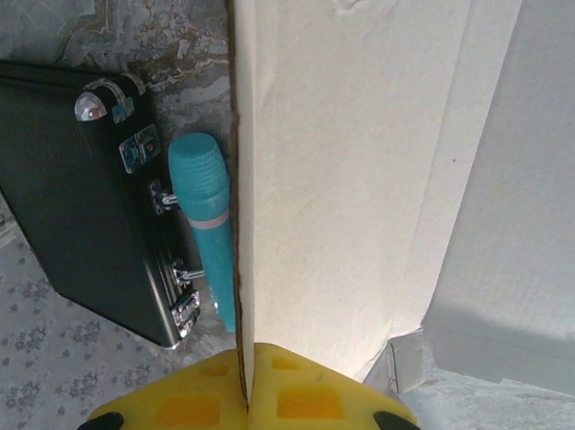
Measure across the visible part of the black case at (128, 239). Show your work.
Real span: about 30.5 cm
Endpoints: (31, 65), (182, 336)
Apparent span = sqrt((182 - 31)^2 + (336 - 65)^2) = 310 px
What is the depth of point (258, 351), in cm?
8.6
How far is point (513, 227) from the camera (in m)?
0.20
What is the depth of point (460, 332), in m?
0.24
